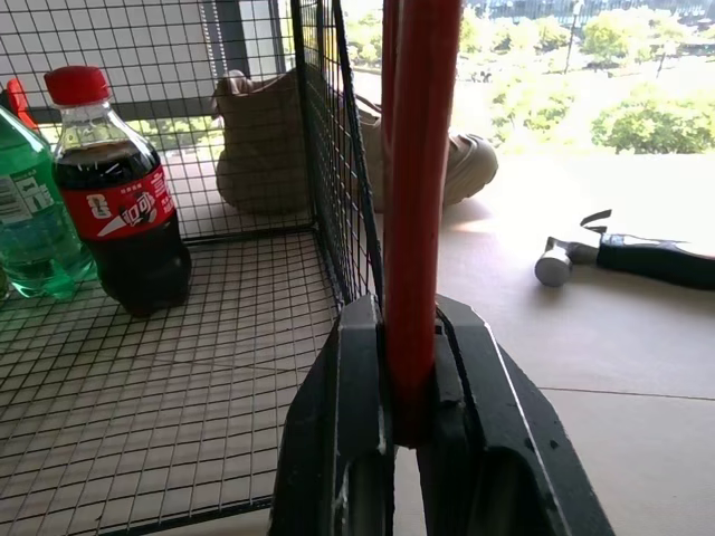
**depth of the spot at pixel column 525, row 414**
I'd estimate 6.1 centimetres.

**how far away is the spot at pixel column 525, row 414 from the spot at pixel column 364, row 300**
3.6 centimetres or so.

**Need depth of the spot at pixel column 236, row 321 from the camera.**
Maybe 30.6 centimetres.

**which one closer to camera, the spot at pixel column 113, row 434 or the spot at pixel column 364, row 300?**
It looks like the spot at pixel column 364, row 300 is nearer.

